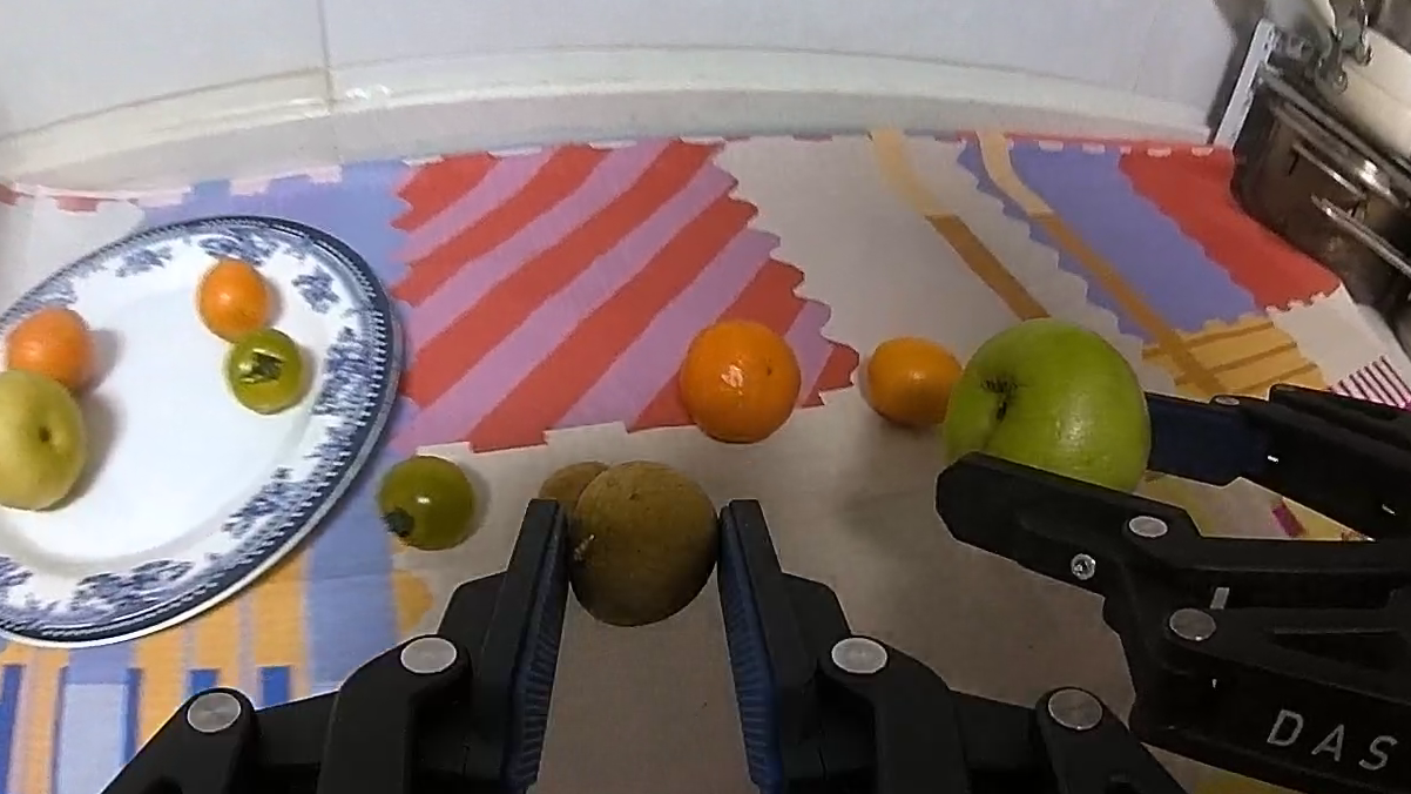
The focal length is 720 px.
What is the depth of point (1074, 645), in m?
0.189
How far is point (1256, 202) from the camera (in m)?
0.457
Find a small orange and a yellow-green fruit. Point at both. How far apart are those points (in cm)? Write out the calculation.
Small orange: at (738, 379), depth ≈ 23.0 cm
Yellow-green fruit: at (640, 523), depth ≈ 11.2 cm
Offset in the image plane ≈ 3.5 cm
Depth offset = 23.0 − 11.2 = 11.8 cm
Distance = √(offset in the image plane² + depth offset²) = √(3.5² + 11.8²) = 12.3 cm
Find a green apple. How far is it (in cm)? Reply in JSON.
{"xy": [1045, 395], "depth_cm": 13.3}
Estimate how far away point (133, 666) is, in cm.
15.8
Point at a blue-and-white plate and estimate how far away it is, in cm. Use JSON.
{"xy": [196, 491], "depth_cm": 20.6}
